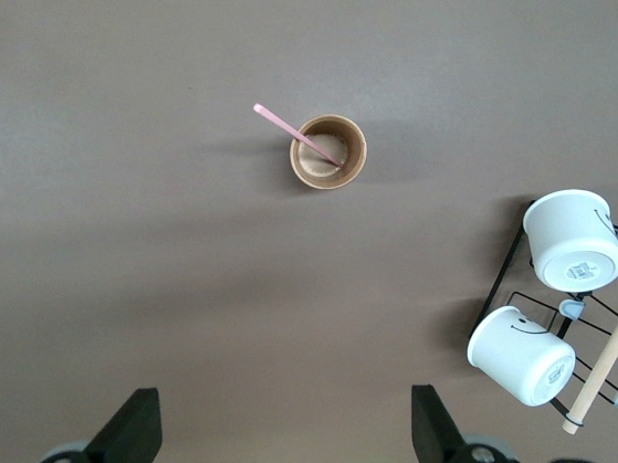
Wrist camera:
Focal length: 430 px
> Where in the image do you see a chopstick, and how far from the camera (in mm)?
<296, 136>, 446 millimetres
